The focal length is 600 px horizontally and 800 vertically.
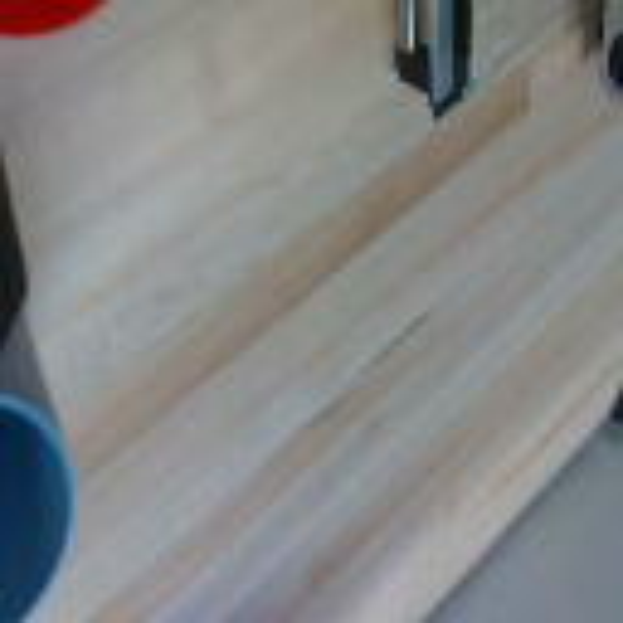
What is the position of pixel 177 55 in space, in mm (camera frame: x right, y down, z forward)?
(-68, -97, 307)

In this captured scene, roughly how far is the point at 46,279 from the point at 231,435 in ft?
0.488

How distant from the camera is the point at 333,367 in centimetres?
44.0

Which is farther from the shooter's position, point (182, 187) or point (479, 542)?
point (479, 542)

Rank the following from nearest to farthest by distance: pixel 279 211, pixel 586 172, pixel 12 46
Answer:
pixel 12 46 < pixel 279 211 < pixel 586 172

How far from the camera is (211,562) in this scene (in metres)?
0.433

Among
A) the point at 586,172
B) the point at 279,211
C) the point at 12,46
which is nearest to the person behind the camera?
the point at 12,46

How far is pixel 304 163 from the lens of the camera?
0.369 metres

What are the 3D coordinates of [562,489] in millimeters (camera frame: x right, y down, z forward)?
(291, 156, 706)

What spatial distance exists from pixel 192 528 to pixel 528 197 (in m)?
0.325

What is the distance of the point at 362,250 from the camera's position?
1.370ft

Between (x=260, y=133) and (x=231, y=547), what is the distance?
0.228 m

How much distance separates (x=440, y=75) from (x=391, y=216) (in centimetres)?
9.0

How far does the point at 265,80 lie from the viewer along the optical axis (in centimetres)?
33.8

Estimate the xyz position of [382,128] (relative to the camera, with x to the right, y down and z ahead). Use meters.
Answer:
(0.045, -0.088, 0.393)

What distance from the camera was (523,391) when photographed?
0.598 meters

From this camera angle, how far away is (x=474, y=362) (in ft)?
1.758

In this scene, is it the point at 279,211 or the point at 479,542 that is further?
the point at 479,542

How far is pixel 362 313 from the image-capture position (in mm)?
438

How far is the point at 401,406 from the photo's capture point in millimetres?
500

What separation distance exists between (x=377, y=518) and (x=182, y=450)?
214mm

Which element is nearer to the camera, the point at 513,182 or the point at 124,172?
the point at 124,172

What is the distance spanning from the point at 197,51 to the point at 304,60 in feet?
0.214
